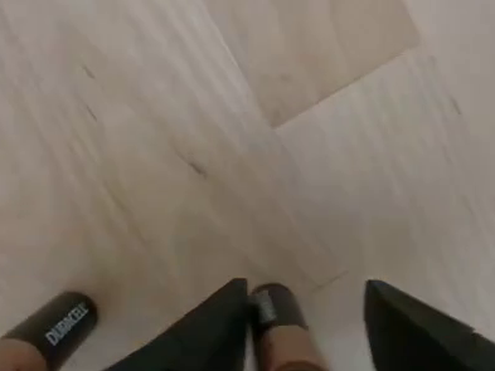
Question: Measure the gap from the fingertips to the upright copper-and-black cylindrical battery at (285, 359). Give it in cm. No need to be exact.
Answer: Approximately 3 centimetres.

